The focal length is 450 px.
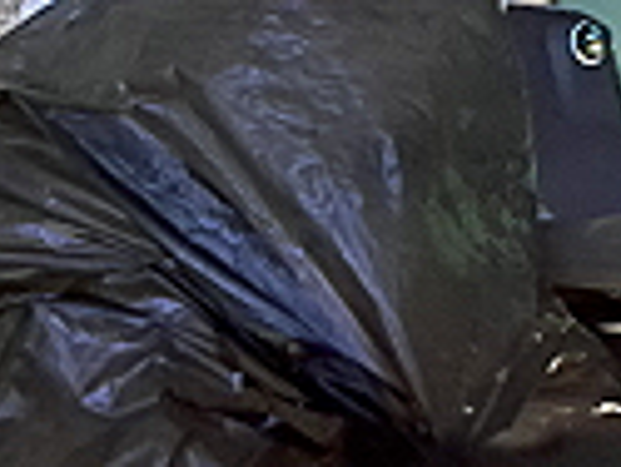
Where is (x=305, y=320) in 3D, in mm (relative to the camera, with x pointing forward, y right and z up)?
(125, -1, -24)

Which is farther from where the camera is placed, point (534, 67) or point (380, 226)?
point (534, 67)

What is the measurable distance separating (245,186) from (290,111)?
2.6 cm

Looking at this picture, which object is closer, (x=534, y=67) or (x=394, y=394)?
(x=394, y=394)

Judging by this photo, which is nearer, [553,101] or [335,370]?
[335,370]

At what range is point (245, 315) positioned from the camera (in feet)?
0.436

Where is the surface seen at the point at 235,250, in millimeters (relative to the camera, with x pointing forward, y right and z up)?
(131, -22, -5)

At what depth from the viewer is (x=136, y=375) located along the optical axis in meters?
0.131

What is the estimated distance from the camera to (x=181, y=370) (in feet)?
0.429

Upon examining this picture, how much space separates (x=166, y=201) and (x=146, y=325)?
38 mm

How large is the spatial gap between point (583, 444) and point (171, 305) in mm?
110

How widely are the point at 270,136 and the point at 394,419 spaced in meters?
0.085

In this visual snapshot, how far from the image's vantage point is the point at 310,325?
12.4cm

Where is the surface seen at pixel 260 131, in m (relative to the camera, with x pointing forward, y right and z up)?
(0.131, -0.014, 0.030)

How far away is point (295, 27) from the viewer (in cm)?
14.3

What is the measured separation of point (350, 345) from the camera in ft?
0.394

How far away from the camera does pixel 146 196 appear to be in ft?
0.452

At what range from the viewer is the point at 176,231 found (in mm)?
136

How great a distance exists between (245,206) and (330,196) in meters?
0.024

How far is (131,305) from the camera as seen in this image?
137 mm
